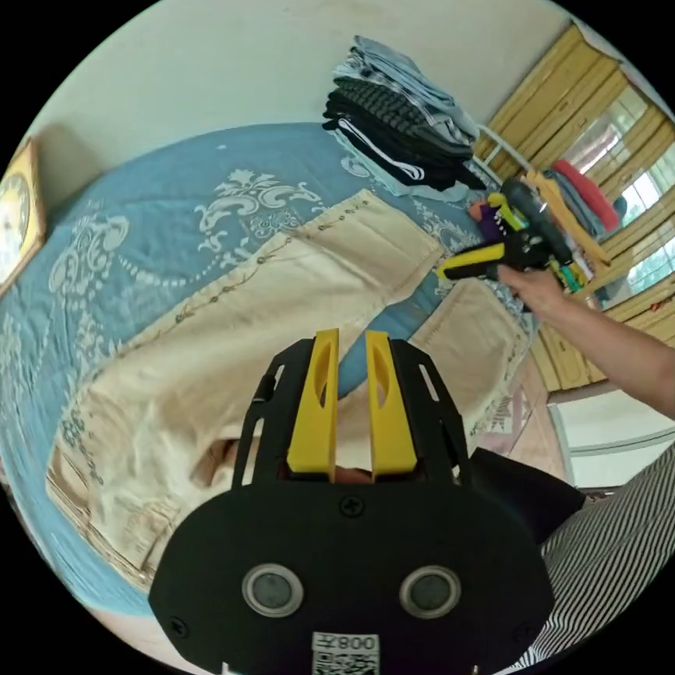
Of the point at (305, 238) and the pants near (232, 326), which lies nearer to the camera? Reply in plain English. The pants near (232, 326) is nearer.
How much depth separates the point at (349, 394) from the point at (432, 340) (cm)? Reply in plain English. By about 8.4 cm.
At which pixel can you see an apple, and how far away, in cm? I don't see any apple in this image.
